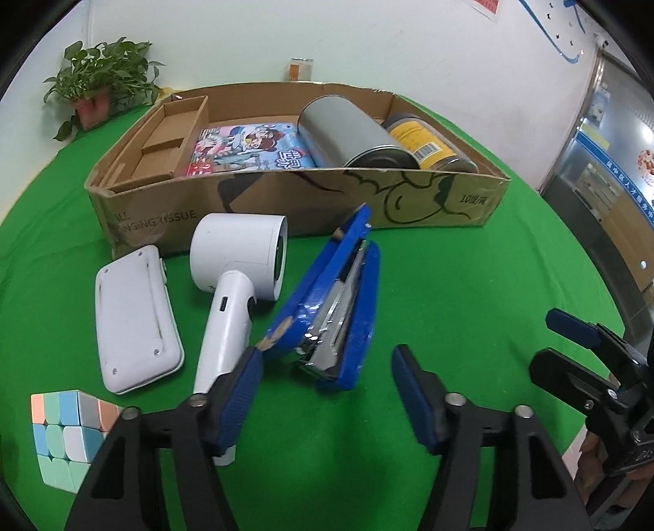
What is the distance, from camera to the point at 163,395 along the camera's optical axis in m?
0.126

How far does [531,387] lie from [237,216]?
0.313 m

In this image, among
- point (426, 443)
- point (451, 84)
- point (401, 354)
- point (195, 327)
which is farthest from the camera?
point (451, 84)

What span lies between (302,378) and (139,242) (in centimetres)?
17.4

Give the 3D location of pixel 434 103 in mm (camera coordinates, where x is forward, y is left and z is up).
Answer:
(1081, -608, 1014)

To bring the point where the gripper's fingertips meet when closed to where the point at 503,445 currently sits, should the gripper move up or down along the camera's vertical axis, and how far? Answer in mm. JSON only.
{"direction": "down", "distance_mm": 25}

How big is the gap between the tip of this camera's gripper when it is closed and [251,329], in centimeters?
6.3

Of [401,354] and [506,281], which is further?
[506,281]

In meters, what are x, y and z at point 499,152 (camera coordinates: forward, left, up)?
(1.465, -1.364, 1.020)

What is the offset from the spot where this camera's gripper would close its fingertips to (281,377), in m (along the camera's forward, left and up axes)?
(0.029, 0.032, -0.031)

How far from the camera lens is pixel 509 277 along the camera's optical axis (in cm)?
26.3

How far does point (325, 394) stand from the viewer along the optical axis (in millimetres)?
158

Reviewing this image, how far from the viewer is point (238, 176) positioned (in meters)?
0.155

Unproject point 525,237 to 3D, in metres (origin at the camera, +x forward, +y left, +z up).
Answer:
(0.335, -0.345, 0.074)

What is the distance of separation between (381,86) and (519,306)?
123.4cm

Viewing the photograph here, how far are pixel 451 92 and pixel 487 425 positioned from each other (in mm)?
1635

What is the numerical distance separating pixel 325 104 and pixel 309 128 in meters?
0.041

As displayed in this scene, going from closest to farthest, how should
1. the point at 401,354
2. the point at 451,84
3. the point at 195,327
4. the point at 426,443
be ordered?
the point at 426,443 → the point at 401,354 → the point at 195,327 → the point at 451,84

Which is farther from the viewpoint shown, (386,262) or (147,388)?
(386,262)

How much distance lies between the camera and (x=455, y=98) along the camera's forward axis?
1.056 m

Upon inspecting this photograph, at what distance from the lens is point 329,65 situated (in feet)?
2.683

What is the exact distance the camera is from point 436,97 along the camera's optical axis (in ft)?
3.443

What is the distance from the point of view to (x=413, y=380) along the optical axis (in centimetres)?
8.7

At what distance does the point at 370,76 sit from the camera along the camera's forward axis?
2.950 ft

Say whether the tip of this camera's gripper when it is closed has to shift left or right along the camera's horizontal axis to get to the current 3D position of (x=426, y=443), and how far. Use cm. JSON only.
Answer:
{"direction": "right", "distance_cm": 3.3}

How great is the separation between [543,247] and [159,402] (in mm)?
570

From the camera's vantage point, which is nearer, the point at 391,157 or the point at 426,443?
the point at 426,443
